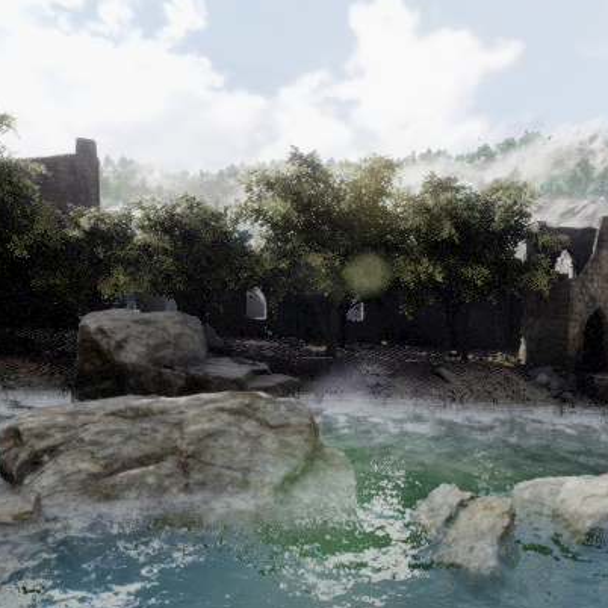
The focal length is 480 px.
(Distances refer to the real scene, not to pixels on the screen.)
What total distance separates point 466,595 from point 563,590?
2412mm

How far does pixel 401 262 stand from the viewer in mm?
24016

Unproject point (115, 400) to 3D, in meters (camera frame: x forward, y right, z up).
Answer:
(13.82, -5.08, -2.67)

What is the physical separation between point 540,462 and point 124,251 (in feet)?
68.7

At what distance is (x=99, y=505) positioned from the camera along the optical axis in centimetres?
1082

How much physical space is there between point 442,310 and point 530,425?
21024 mm

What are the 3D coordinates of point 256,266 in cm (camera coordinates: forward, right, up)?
(2754, -251, 200)

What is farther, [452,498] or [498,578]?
[452,498]

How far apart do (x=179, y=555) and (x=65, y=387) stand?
12.8m

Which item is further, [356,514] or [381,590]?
[356,514]

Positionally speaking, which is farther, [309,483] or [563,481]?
[563,481]

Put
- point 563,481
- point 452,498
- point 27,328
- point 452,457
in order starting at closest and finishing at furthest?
point 452,498
point 563,481
point 452,457
point 27,328

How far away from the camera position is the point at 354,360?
28881 mm

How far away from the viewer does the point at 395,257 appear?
2586cm

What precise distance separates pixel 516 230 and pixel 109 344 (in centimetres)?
2414

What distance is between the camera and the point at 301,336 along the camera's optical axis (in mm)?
41114

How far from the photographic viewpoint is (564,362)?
28.8 metres

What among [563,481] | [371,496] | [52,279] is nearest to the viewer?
[563,481]

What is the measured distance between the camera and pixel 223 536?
36.0ft

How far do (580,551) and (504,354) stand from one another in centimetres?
2575

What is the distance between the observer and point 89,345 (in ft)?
65.0

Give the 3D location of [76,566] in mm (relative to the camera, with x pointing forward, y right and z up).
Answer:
(10314, -4632, -5436)

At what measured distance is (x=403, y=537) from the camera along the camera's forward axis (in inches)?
490
